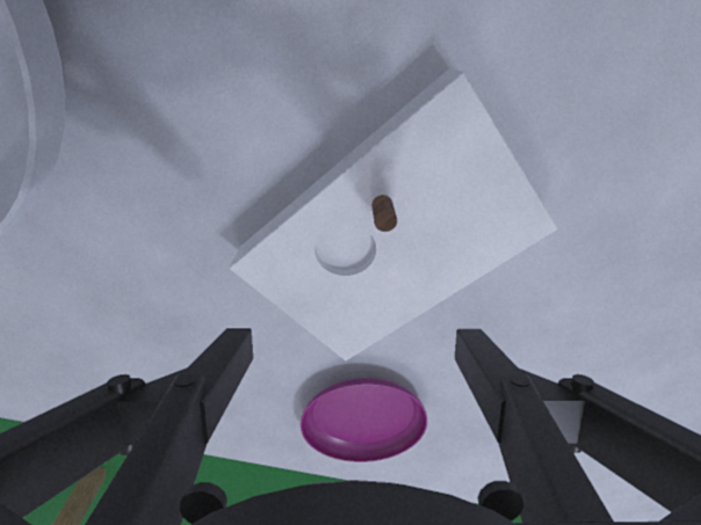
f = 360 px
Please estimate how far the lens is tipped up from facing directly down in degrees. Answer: 32 deg
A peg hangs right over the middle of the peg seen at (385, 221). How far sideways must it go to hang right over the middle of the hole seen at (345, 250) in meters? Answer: 0.029 m
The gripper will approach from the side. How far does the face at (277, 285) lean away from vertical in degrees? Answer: 90 deg
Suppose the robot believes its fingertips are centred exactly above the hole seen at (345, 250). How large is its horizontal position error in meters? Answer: 0.003 m
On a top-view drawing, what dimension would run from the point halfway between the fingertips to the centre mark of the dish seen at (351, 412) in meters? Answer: 0.150 m
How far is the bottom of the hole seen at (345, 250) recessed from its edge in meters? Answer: 0.005 m
